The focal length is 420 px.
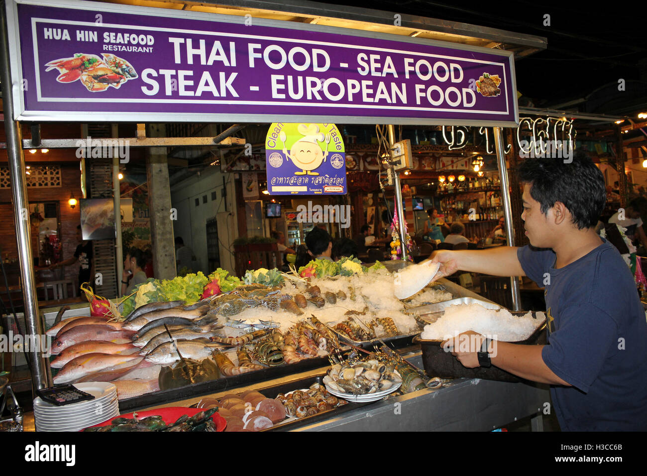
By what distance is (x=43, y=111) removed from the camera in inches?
77.1

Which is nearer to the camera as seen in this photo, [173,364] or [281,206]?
[173,364]

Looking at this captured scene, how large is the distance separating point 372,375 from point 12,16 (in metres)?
2.53

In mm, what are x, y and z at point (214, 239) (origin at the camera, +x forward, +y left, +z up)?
(16047, 4175, -67)

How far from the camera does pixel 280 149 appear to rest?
15.8ft

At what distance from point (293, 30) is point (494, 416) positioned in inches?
105

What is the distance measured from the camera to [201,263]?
682 inches

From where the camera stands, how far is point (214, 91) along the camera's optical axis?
2.29m

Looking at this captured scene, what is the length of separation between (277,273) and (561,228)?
9.20ft

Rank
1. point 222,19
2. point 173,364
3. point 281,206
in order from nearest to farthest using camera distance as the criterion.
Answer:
point 222,19 < point 173,364 < point 281,206

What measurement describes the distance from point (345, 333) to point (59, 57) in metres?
2.53

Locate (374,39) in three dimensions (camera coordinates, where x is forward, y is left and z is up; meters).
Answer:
(2.78, -0.34, 1.32)

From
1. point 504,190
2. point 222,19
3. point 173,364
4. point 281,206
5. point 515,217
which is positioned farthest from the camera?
point 281,206

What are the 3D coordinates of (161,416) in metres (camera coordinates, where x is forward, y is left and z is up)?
(2.10, 0.81, -0.89)

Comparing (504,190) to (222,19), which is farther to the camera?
(504,190)

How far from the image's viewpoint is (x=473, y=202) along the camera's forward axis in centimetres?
1725

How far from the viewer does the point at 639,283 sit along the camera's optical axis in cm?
684

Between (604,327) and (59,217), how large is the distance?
13841 mm

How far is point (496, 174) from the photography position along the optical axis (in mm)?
15883

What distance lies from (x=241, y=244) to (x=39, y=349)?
9731mm

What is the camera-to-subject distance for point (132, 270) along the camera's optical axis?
22.3 feet

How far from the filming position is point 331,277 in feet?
14.9

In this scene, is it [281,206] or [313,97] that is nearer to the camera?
[313,97]
